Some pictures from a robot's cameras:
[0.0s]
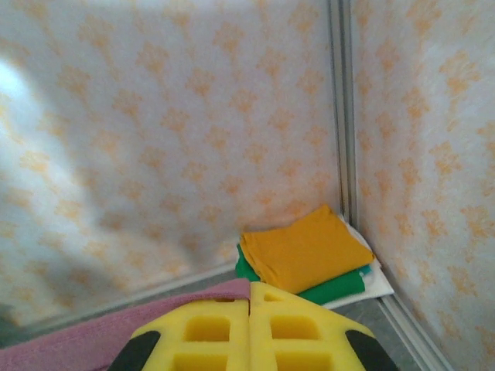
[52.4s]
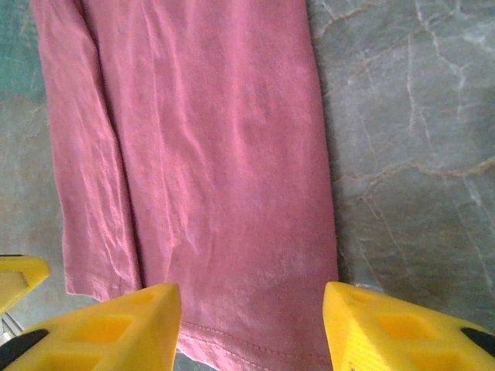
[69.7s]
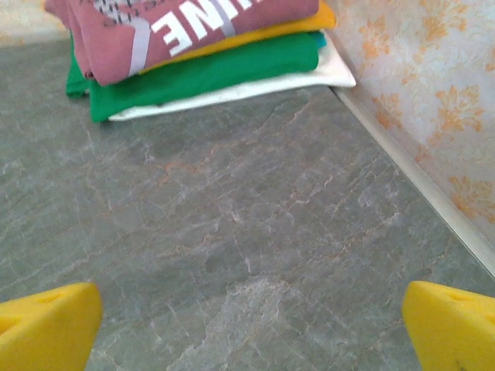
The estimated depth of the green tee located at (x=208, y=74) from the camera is thirty-two centimetres.
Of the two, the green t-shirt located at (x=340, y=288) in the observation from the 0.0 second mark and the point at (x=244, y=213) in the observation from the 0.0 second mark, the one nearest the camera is the green t-shirt located at (x=340, y=288) in the observation from the 0.0 second mark.
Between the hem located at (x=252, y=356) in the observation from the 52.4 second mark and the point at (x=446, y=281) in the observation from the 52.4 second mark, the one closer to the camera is the point at (x=446, y=281) in the observation from the 52.4 second mark.
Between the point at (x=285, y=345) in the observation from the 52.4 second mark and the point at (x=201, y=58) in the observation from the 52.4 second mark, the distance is thirteen centimetres.
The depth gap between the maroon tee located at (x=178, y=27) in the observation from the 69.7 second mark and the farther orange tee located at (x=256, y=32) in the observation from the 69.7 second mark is five centimetres.
